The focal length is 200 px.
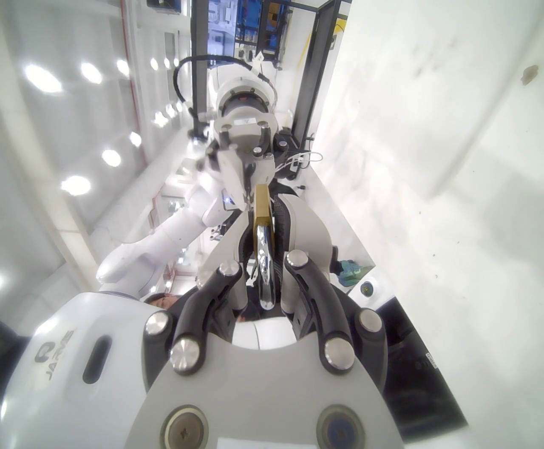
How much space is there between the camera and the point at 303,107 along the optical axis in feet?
4.253

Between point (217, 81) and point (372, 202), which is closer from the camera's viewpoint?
point (217, 81)

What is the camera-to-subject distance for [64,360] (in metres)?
0.266

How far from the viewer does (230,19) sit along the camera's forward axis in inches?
128.98

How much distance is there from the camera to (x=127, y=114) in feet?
13.755

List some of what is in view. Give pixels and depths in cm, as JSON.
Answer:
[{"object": "silver shackle", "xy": [264, 254], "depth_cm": 10.5}]

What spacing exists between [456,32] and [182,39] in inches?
238.62

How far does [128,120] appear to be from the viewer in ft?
13.985

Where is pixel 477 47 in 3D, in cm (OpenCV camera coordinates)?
(19.2, -15.4, 16.1)

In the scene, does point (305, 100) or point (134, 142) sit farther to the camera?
point (134, 142)

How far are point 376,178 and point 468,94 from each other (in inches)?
5.63

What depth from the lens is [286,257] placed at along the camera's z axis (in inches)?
3.59

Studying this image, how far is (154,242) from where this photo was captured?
52.8 cm

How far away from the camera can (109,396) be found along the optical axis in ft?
0.879

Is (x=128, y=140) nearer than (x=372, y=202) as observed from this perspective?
No

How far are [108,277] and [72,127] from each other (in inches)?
171.68

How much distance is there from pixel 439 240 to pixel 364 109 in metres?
0.248

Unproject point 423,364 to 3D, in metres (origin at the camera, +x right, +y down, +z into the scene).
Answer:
(0.429, 0.413, 0.528)
